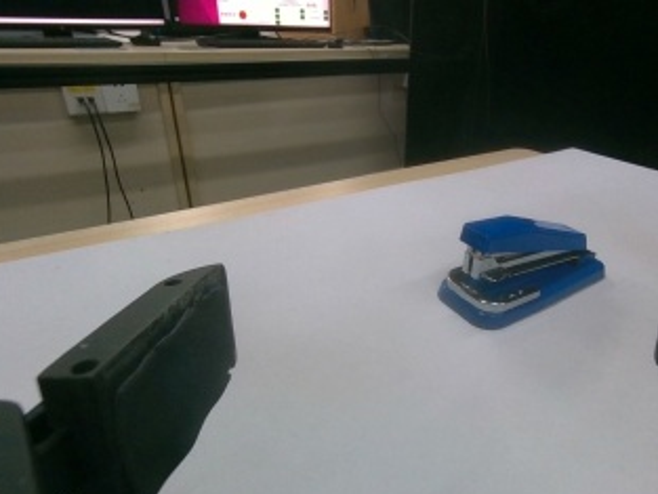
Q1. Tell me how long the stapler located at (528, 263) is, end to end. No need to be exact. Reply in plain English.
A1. A ruler laid along the stapler located at (528, 263) would read about 111 millimeters.

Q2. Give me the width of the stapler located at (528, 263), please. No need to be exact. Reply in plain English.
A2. The stapler located at (528, 263) measures 68 millimeters across.

